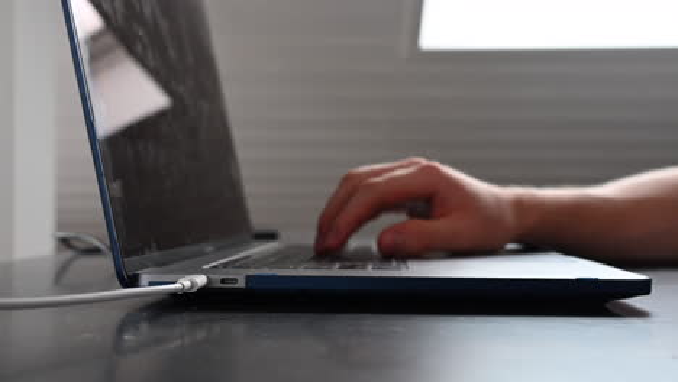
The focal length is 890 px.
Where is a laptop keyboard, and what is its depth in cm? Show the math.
Position in the image: (316, 262)
Endpoints: (212, 266), (406, 264)
Size in pixels = √((406 − 212)² + (266 − 264)²) = 194 px
Physical size ≈ 10.0 cm
Distance = focal length × physical size ÷ size in pixels = 890 × 10.0 ÷ 194 = 45.9 cm
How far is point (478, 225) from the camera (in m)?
0.49
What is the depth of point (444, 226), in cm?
47.4
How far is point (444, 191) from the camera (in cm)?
48.6
